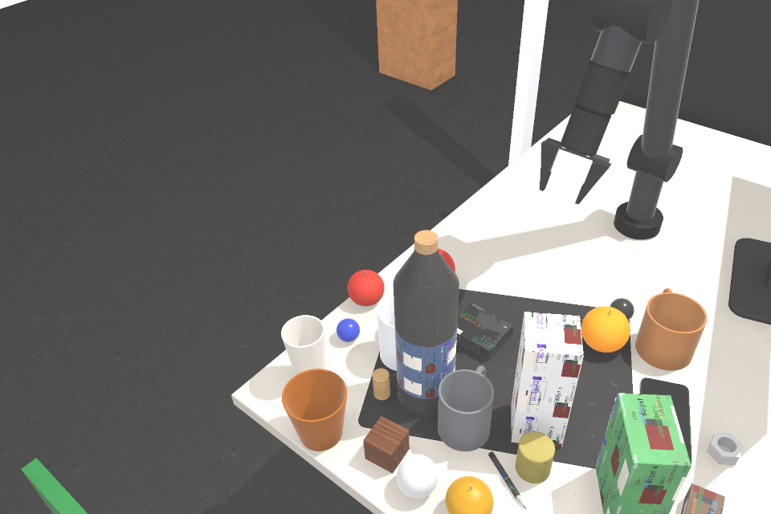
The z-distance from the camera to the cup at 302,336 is 1061 mm.
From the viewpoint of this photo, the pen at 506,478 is 926 mm away.
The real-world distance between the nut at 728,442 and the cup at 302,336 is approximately 640 mm.
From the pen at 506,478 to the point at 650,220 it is 630 mm.
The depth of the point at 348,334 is 1111 mm.
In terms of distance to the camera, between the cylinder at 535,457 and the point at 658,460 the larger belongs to the cylinder at 535,457.
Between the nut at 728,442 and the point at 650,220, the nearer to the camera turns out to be the nut at 728,442.
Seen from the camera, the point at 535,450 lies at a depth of 903 mm.
